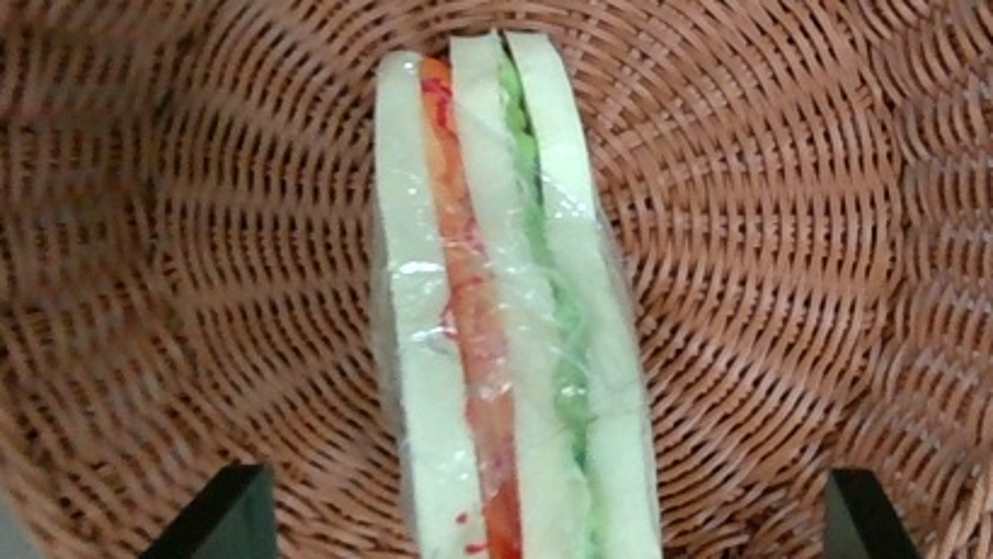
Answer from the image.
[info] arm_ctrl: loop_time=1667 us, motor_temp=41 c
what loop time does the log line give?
1667 us
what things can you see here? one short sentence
there's a sandwich in a woven basket, with two dark gripper fingers at the bottom edge.
To have my jaws aim straight at the round reddish-brown basket at (x=863, y=78), which way in my camera view: up or down?
up
How close are the fingertips to the sandwich at (x=512, y=369), distance-wise?
31 mm
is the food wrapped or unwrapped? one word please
wrapped
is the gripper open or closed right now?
it's open
